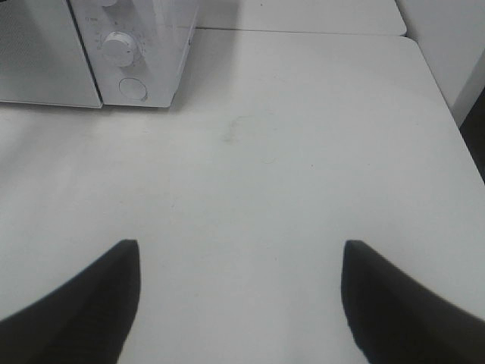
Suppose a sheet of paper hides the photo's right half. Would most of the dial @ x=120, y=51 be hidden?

No.

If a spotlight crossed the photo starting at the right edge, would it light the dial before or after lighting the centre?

After.

